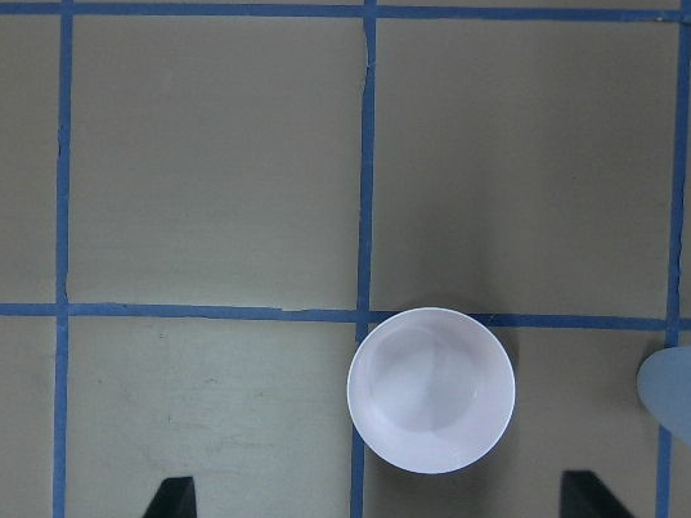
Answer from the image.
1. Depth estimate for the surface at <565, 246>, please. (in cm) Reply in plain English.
The range from the camera to the surface at <565, 246> is 46.7 cm.
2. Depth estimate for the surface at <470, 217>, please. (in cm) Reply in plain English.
The range from the camera to the surface at <470, 217> is 46.8 cm.
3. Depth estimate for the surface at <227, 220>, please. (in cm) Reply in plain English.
The range from the camera to the surface at <227, 220> is 47.0 cm.
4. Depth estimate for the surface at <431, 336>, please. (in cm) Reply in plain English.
The range from the camera to the surface at <431, 336> is 46.6 cm.
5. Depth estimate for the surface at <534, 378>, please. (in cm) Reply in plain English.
The range from the camera to the surface at <534, 378> is 46.9 cm.
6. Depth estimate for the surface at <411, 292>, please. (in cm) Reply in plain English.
The range from the camera to the surface at <411, 292> is 46.9 cm.
